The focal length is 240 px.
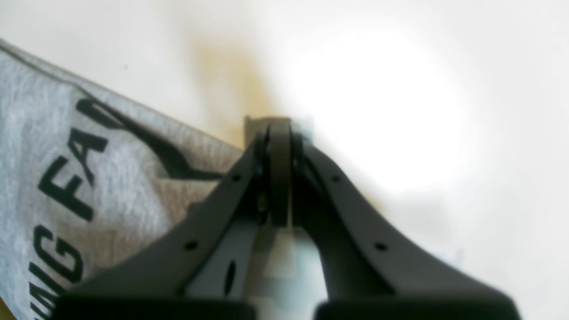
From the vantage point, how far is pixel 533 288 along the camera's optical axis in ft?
0.383

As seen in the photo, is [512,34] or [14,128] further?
[14,128]

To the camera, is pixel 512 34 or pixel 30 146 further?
pixel 30 146

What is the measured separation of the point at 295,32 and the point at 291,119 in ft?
0.125

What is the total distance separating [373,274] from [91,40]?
16.2 cm

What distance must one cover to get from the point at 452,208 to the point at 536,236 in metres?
0.040

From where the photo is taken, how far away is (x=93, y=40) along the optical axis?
0.402 feet

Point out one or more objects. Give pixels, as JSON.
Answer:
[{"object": "shirt", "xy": [80, 178]}]

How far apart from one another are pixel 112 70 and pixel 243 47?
0.071 m

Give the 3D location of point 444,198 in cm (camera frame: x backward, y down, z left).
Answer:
(-11.4, 1.8, -7.5)

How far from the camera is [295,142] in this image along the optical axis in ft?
0.318

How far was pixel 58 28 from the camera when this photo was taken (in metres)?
0.124

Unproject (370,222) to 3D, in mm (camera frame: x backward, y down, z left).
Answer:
(-65, 17, -23)

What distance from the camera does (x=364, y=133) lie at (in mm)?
113

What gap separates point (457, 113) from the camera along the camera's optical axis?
0.345 ft

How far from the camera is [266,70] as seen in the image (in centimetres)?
11.3

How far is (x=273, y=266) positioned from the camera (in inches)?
5.35
